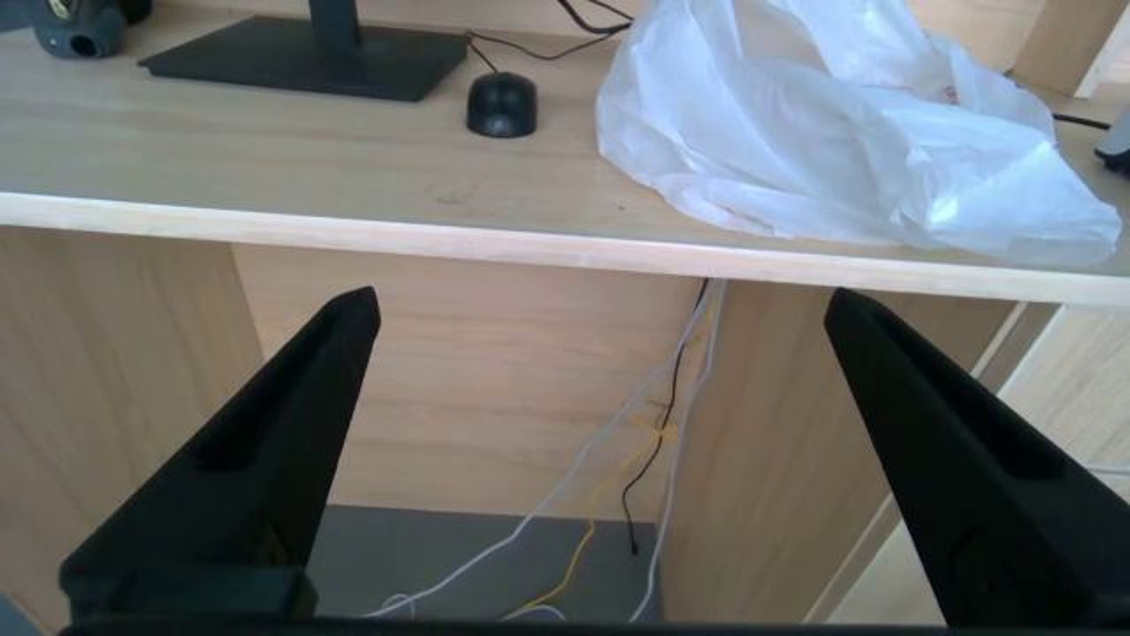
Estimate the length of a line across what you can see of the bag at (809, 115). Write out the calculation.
Physical size ≈ 23.6 cm
Edges: (599, 94), (1054, 141)
Size in the image = √((1054 - 599)² + (141 - 94)²) = 457 px
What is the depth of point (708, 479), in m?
0.845
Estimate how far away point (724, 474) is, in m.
0.783
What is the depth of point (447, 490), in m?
1.143
